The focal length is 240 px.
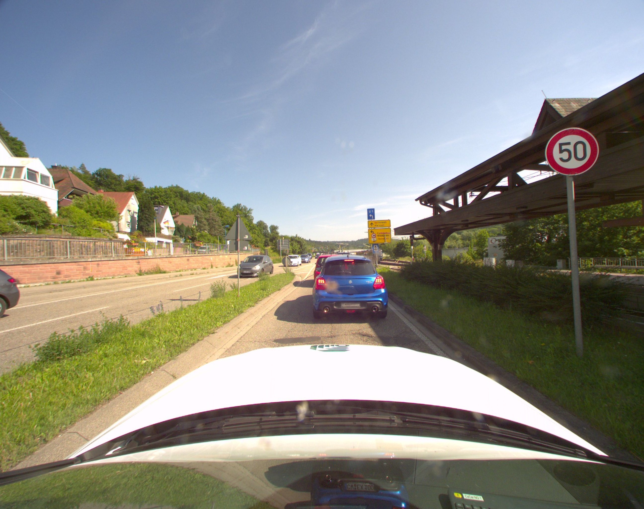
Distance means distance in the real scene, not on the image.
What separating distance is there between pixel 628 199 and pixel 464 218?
3.60 metres

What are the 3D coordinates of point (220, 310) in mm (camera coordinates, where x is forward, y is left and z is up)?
(5835, 2578, -1361)

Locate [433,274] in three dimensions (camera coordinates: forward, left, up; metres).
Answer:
(8.69, -3.85, -0.74)

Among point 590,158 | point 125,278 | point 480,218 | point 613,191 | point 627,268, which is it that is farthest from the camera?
point 627,268

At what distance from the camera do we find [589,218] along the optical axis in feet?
77.2

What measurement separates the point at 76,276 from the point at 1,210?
8200 mm

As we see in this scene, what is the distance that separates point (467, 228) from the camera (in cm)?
1240

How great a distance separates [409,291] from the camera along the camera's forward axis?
7670 mm

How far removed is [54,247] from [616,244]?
43.3m

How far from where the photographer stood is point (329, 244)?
5.51m

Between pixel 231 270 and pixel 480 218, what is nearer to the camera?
pixel 480 218

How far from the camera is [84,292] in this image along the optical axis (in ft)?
33.5

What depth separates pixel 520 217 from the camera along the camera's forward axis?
9.03 metres

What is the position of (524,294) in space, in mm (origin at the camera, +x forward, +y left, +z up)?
(4987, -4106, -855)

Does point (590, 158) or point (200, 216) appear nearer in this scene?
point (590, 158)

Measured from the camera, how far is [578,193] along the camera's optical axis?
5.26 m

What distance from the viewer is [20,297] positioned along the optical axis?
249 inches

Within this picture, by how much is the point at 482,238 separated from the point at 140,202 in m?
81.0

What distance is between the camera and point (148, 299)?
28.6ft

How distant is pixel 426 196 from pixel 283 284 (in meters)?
8.42

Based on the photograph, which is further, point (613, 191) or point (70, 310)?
point (70, 310)

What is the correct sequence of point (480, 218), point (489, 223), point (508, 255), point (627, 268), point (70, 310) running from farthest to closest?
point (508, 255), point (627, 268), point (489, 223), point (480, 218), point (70, 310)

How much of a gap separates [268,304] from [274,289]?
1.93 m
